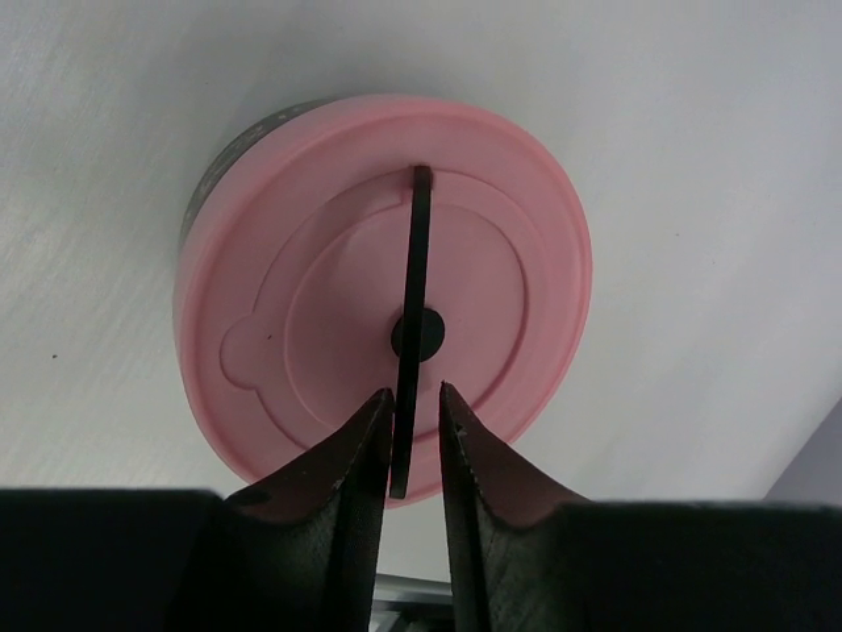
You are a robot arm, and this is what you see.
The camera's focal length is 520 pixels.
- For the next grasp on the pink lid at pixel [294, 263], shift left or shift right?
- Left
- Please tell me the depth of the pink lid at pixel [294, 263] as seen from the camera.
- 12.5 cm
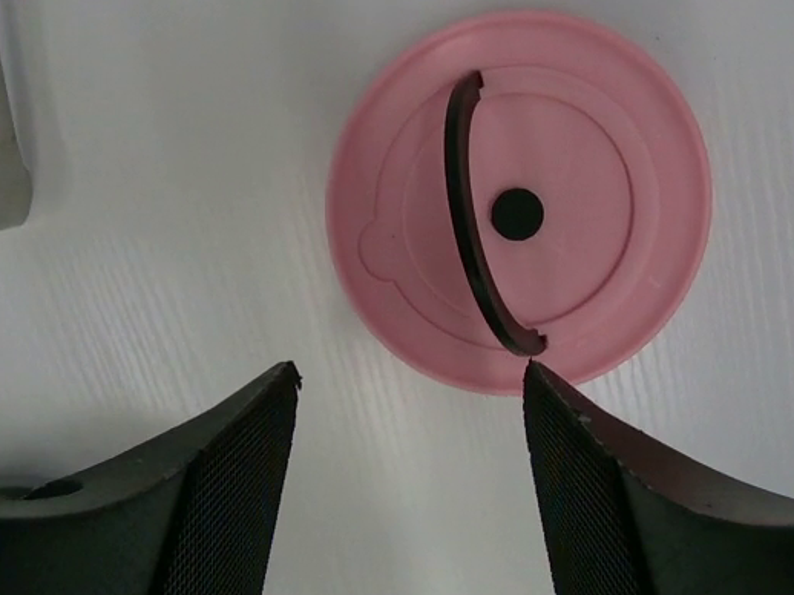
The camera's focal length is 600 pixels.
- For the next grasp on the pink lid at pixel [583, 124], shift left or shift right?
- Right
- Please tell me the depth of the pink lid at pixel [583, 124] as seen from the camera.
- 19.3 cm
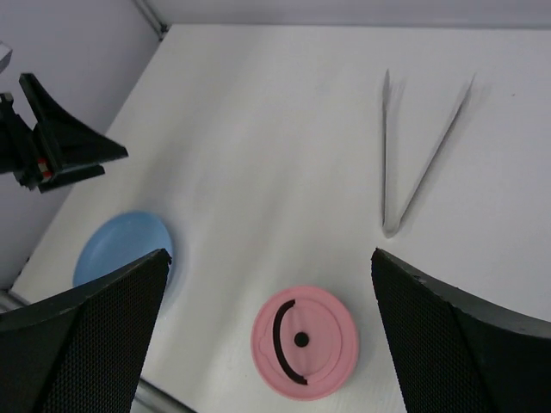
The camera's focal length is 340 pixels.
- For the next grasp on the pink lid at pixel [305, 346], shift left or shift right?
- Right
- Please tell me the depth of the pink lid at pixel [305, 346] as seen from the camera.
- 38.4 cm
